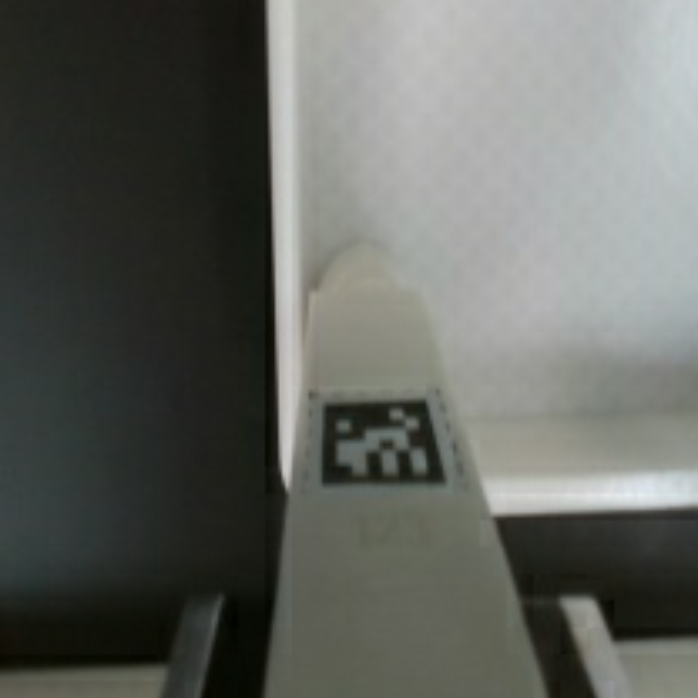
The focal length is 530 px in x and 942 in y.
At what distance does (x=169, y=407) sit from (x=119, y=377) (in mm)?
17

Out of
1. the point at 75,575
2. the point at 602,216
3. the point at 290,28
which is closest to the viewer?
the point at 290,28

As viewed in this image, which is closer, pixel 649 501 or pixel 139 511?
pixel 649 501

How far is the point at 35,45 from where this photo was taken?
6.11 inches

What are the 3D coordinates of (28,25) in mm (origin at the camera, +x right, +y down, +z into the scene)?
(-93, -53, 154)

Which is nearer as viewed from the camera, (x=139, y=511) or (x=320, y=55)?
(x=320, y=55)

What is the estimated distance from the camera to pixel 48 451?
180mm

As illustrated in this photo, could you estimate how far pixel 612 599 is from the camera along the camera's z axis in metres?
0.199

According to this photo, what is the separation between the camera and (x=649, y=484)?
0.160 metres

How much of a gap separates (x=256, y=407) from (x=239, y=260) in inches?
1.15

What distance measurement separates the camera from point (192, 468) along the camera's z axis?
0.183 m

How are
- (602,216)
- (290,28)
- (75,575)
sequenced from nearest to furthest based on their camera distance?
1. (290,28)
2. (602,216)
3. (75,575)

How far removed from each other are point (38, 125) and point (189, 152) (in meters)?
0.044

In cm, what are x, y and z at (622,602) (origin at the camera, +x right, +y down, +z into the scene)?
(10.3, 5.4, 20.0)

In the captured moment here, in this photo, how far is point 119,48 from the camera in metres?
0.156

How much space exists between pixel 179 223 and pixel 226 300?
0.020 meters

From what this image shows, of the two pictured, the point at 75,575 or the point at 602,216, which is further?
the point at 75,575

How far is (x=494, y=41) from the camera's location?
15.8 cm

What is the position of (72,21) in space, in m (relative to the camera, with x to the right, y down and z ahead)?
(-0.080, -0.053, 0.154)

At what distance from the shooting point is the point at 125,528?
18.7 centimetres

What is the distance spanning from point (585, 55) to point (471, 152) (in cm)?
3.7

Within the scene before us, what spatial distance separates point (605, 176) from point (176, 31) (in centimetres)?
13.3

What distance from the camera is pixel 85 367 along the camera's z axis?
17.5 cm
